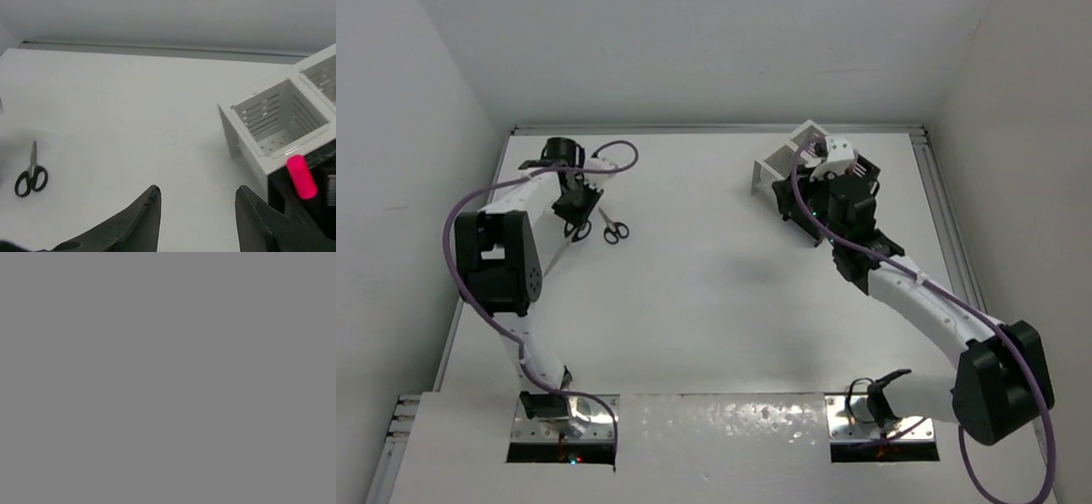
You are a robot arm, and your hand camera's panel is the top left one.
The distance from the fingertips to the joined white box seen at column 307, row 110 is 22.1 cm.
